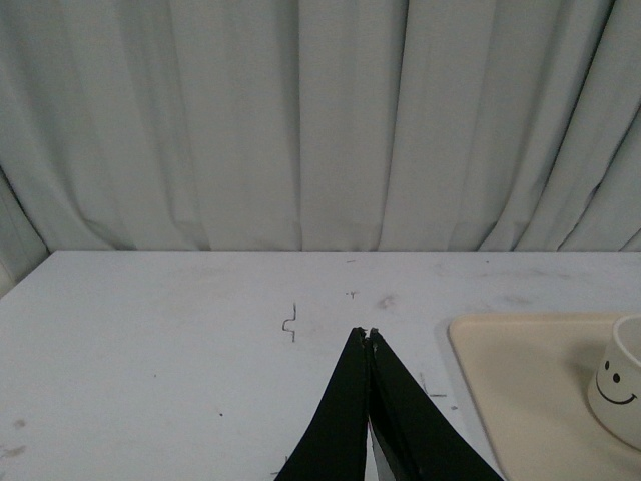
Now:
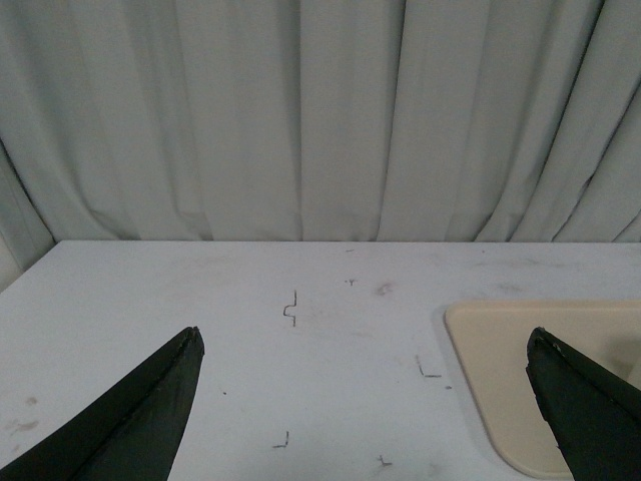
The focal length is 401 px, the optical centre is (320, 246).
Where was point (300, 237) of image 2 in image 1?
[300, 247]
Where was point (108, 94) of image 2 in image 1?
[101, 102]
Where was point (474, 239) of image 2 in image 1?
[478, 249]
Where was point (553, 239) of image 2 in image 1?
[559, 248]
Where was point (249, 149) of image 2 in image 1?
[247, 158]
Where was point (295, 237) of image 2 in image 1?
[295, 247]
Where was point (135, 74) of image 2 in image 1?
[129, 81]
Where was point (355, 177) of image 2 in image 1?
[355, 186]
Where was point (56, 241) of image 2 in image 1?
[50, 251]
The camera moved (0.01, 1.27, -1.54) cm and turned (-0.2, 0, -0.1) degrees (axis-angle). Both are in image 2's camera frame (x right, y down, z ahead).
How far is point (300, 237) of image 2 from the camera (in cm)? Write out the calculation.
Same point in image 1: (300, 247)
Lens distortion: small
With the camera's turn undone = (300, 247) rotated by (0.2, 0, 0.1) degrees = (300, 246)
Parallax in y = 246 - 237 = 9 px, too small to triangulate
Depth: about 62.8 cm
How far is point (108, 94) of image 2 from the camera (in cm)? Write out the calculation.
Same point in image 1: (101, 102)
Lens distortion: small
With the camera's turn undone = (101, 102) rotated by (0.2, 0, 0.1) degrees = (101, 100)
Parallax in x = 101 - 108 = -7 px, too small to triangulate
Depth: about 48.5 cm
